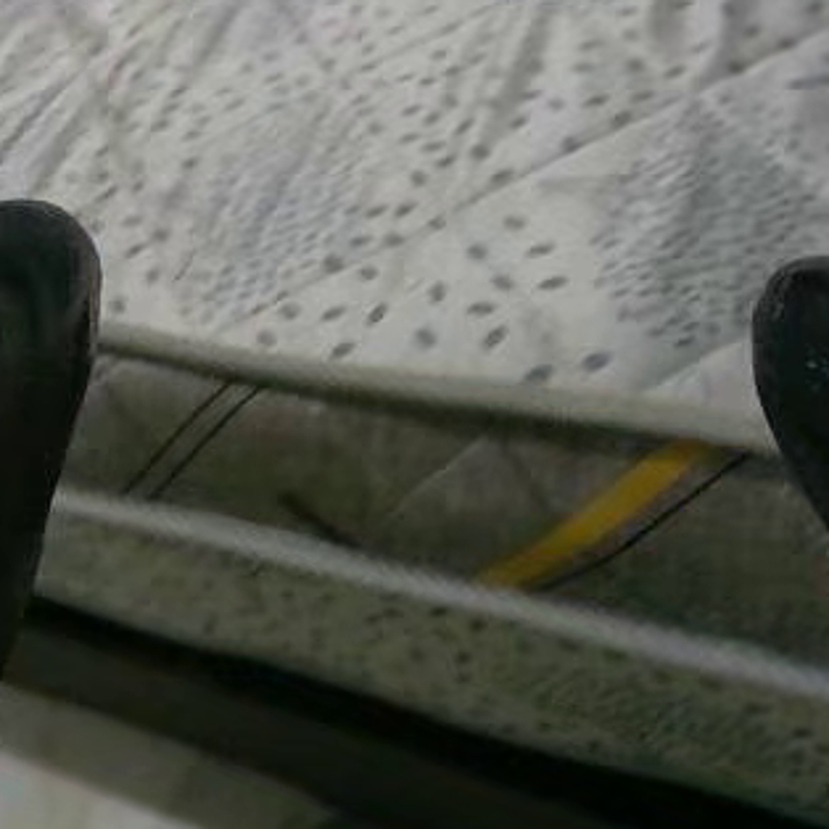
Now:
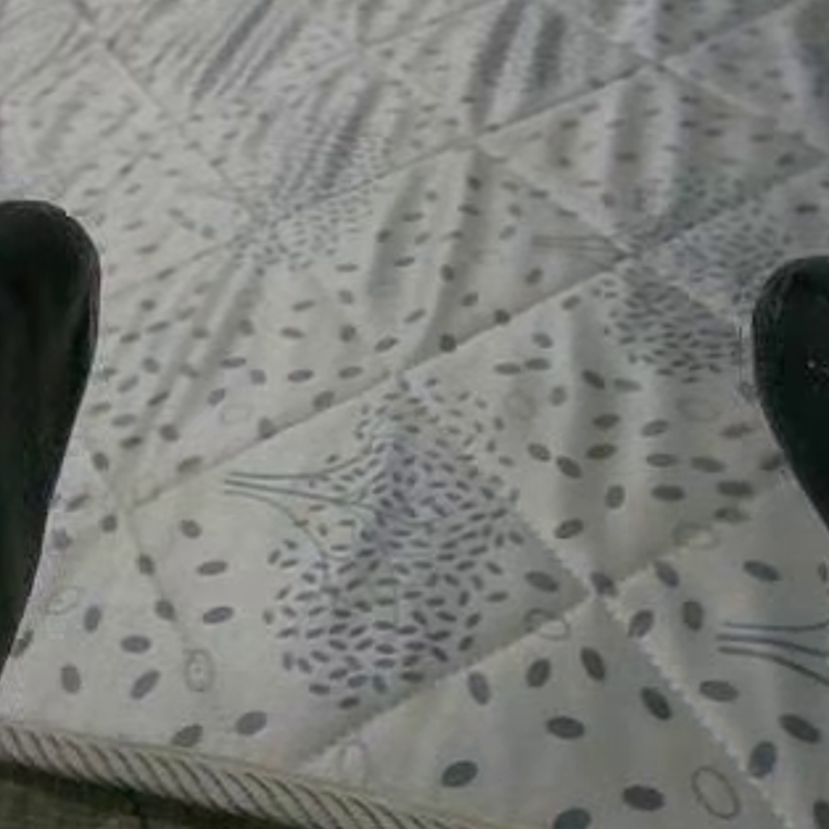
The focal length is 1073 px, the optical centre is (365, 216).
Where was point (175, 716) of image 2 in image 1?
[525, 360]
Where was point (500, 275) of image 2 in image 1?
[780, 9]
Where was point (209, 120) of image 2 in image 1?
out of view
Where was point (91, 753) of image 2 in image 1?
[451, 390]
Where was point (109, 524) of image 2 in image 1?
[437, 223]
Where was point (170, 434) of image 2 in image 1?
[481, 153]
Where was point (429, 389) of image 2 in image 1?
[723, 105]
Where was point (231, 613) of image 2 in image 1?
[563, 282]
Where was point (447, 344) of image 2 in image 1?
[736, 68]
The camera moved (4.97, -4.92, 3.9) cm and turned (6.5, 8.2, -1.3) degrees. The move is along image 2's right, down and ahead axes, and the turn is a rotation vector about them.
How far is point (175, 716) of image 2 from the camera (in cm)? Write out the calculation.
In image 1: (525, 360)
Lens distortion: small
Without the rotation = (525, 360) rotated by (-6.5, -8.2, 1.3) degrees = (367, 486)
Shift in y = 486 - 716 = -230 px
Pixels from centre = 486 - 216 = 270 px
Depth = (focal length · move down - pixels from centre · move ahead) / shift = (1073 · (-4.92) - 270 · 3.9) / (-230) = (-5279.16 - 1053) / (-230) = -6332.16 / (-230) = 27.5 cm
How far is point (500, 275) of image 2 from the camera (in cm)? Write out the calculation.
In image 1: (780, 9)
Lens distortion: small
Without the rotation = (780, 9) rotated by (-6.5, -8.2, 1.3) degrees = (610, 147)
Shift in y = 147 - 275 = -128 px
Pixels from centre = 147 - 216 = -69 px
Depth = (focal length · move down - pixels from centre · move ahead) / shift = (1073 · (-4.92) - (-69) · 3.9) / (-128) = (-5279.16 - (-269.1)) / (-128) = -5010.06 / (-128) = 39.1 cm
